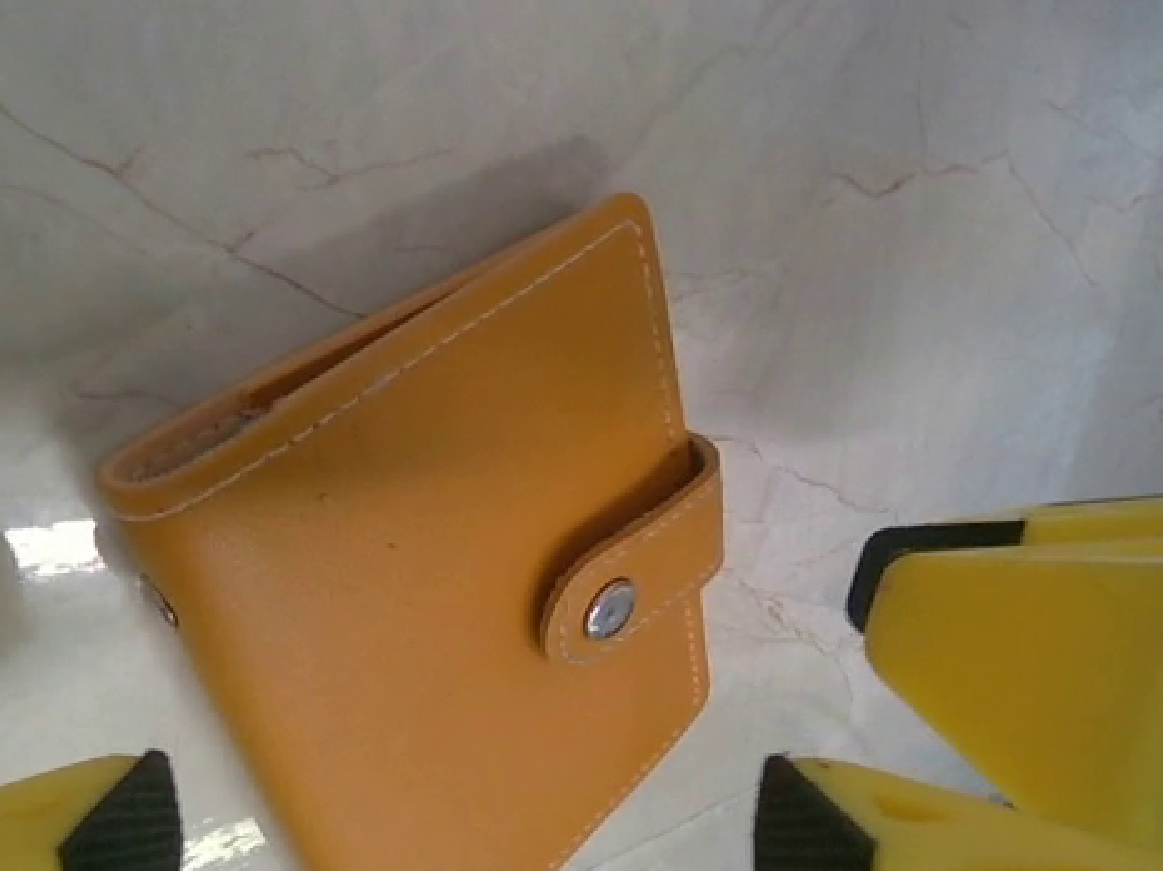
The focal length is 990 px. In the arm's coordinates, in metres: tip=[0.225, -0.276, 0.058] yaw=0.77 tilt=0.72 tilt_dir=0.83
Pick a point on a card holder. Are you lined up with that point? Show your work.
Card holder: at (431, 546)
Spot straight below the gripper: (305, 674)
Gap right in the picture ≈ 0.018 m
Gap up in the picture ≈ 0.010 m
Picture right, in the arm's axes = (cos(yaw), sin(yaw)) = (cos(0.77), sin(0.77)) = (0.718, 0.696)
Picture up, in the arm's axes = (-sin(yaw), cos(yaw)) = (-0.696, 0.718)
Move = gap right × picture right + gap up × picture up = 0.018 × (0.718, 0.696) + 0.010 × (-0.696, 0.718) = (0.006, 0.020) m
Goal = tip + move = (0.225, -0.276) + (0.006, 0.020) = (0.231, -0.256) m
Length of the move = √(0.006² + 0.020²) = 0.021 m
Lined up (within 0.02 m)? 0.021 ≥ 0.02, so no
